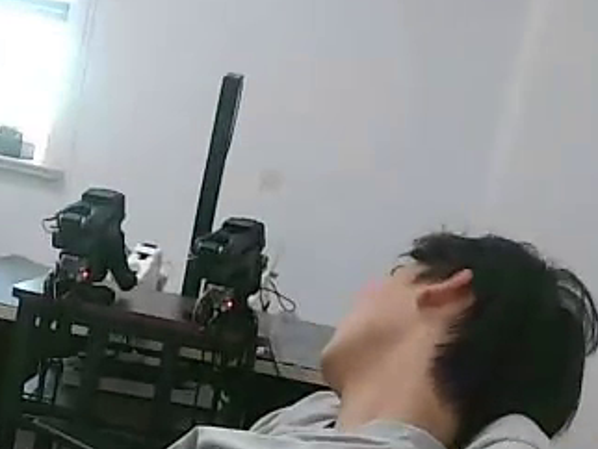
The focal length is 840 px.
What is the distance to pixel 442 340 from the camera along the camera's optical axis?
2.539ft

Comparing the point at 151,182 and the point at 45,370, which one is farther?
the point at 151,182

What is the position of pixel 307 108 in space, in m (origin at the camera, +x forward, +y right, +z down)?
(2.209, 0.021, -0.298)

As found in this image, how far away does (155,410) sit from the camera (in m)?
1.307

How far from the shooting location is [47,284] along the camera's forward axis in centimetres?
123.7

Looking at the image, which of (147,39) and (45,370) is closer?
(45,370)

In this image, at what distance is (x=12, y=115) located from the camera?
2247 mm

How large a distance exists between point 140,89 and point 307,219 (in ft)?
1.794

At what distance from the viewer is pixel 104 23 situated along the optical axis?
2213 millimetres

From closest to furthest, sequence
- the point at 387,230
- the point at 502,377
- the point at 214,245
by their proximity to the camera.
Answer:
the point at 502,377 < the point at 214,245 < the point at 387,230

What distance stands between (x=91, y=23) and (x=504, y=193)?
1146 mm

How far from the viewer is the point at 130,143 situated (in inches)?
87.38

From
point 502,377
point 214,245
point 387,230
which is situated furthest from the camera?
point 387,230

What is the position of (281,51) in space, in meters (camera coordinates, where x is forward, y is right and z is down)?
(2.207, -0.045, -0.443)

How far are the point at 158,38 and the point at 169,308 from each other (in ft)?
3.532

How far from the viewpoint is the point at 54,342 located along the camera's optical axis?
49.18 inches

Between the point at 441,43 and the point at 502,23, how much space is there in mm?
160

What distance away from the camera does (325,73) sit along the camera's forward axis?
220.6cm

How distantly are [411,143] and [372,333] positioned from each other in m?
1.435

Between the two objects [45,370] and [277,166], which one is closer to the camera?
[45,370]

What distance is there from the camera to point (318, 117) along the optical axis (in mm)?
2208

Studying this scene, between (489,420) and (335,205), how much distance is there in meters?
1.483

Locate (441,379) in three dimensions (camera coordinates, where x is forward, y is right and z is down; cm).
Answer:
(75.5, 12.8, 14.0)
